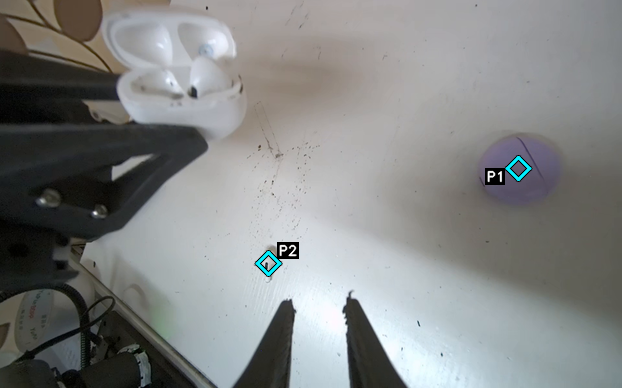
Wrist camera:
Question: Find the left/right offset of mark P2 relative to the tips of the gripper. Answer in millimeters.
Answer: 53 left

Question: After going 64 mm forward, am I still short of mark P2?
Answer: Yes.

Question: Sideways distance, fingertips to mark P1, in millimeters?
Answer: 153 right

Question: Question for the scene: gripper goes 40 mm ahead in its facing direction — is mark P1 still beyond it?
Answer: Yes.

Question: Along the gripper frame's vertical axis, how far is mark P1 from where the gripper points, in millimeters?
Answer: 25 up

